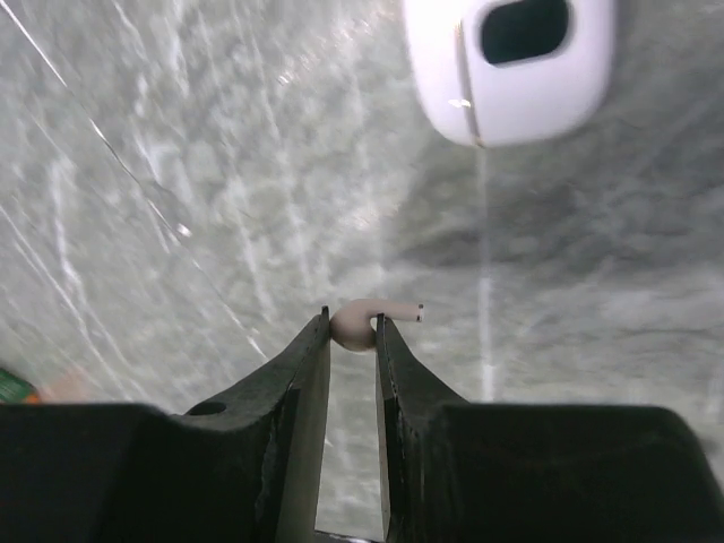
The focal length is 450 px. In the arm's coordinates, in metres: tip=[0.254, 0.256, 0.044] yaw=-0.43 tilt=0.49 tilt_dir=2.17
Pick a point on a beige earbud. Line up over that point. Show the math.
Beige earbud: pixel (351, 327)
Spot straight below the gripper: (358, 318)
Gap right in the picture ≈ -0.001 m
Gap up in the picture ≈ -0.002 m
Picture right, in the arm's axes = (cos(yaw), sin(yaw)) = (cos(-0.43), sin(-0.43)) = (0.909, -0.417)
Picture up, in the arm's axes = (-sin(yaw), cos(yaw)) = (0.417, 0.909)
Move = gap right × picture right + gap up × picture up = -0.001 × (0.909, -0.417) + (-0.002) × (0.417, 0.909) = (-0.002, -0.001) m
New position = tip + move = (0.254, 0.256) + (-0.002, -0.001) = (0.252, 0.255) m
Length of the move = √((-0.002)² + (-0.001)²) = 0.002 m
Lined up already (within 0.02 m)? 0.002 < 0.02, so yes
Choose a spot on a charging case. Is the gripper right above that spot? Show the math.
Charging case: pixel (511, 72)
Spot straight below the gripper: (358, 318)
Gap right in the picture ≈ 0.036 m
Gap up in the picture ≈ 0.080 m
Picture right, in the arm's axes = (cos(yaw), sin(yaw)) = (cos(-0.43), sin(-0.43)) = (0.909, -0.417)
Picture up, in the arm's axes = (-sin(yaw), cos(yaw)) = (0.417, 0.909)
Move = gap right × picture right + gap up × picture up = 0.036 × (0.909, -0.417) + 0.080 × (0.417, 0.909) = (0.066, 0.058) m
New position = tip + move = (0.254, 0.256) + (0.066, 0.058) = (0.320, 0.314) m
Length of the move = √(0.066² + 0.058²) = 0.088 m
Lined up (within 0.02 m)? 0.088 ≥ 0.02, so no
